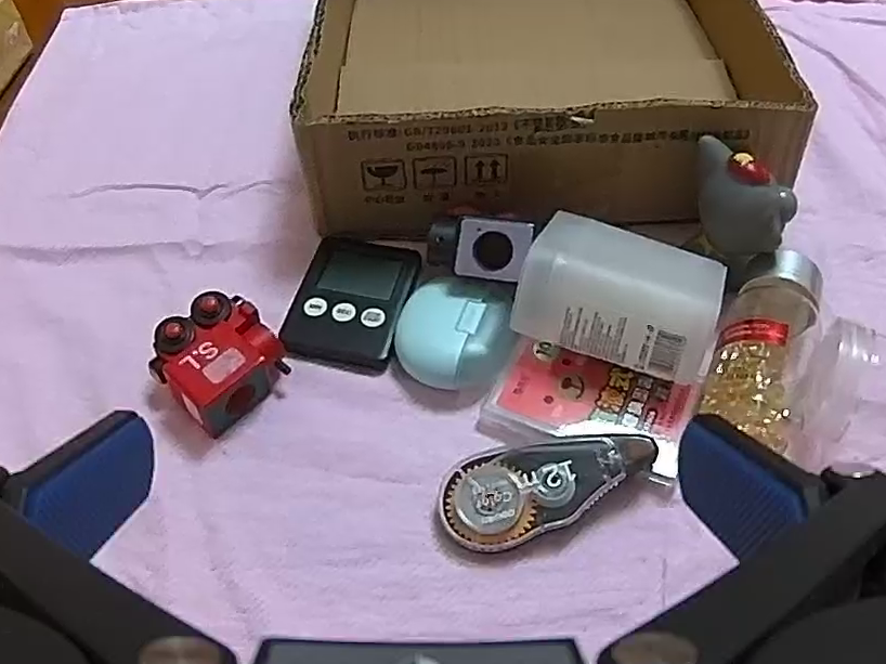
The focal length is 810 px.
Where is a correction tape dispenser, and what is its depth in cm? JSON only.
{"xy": [541, 492], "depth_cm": 29.5}
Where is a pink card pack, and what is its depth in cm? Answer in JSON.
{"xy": [589, 394], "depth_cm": 33.1}
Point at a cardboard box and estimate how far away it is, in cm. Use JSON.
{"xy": [557, 140], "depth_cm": 36.6}
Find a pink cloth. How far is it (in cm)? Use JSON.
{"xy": [102, 172], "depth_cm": 45.8}
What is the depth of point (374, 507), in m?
0.309
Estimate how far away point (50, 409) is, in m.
0.343
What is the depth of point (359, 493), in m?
0.314
